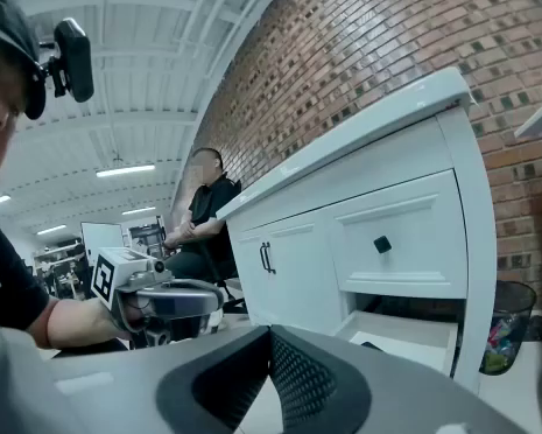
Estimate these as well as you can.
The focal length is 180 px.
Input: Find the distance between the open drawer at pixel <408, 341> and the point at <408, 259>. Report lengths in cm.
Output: About 21.9 cm, straight-line.
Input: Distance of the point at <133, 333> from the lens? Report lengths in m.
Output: 0.170 m.
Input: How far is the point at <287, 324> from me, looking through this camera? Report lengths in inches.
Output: Depth: 25.4 in.
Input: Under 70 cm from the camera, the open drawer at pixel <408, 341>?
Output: yep
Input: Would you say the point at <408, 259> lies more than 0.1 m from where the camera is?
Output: yep
